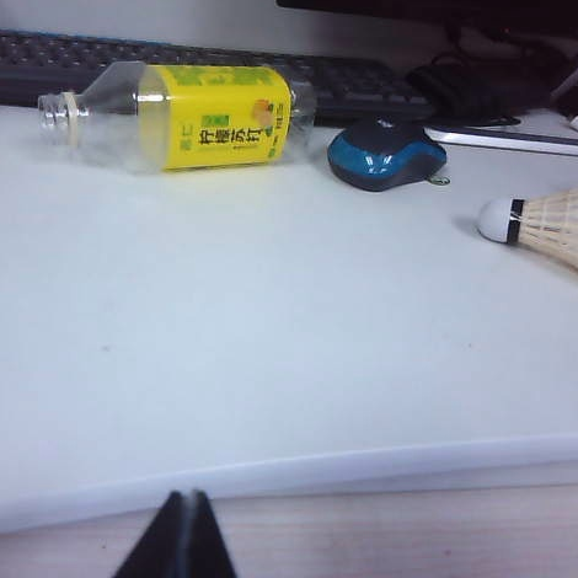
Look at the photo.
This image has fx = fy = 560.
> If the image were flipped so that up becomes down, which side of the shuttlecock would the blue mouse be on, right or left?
left
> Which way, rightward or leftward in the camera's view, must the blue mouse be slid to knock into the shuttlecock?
rightward
